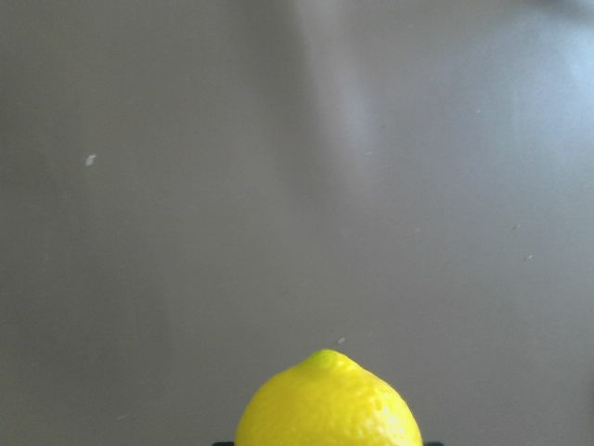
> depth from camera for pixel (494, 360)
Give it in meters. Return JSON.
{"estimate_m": 0.313}
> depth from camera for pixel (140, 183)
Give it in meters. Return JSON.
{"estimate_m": 0.272}
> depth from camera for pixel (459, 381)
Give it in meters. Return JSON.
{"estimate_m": 0.301}
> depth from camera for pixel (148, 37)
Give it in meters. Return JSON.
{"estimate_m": 0.297}
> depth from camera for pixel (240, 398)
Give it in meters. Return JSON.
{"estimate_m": 0.259}
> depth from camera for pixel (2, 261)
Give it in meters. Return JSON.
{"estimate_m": 0.241}
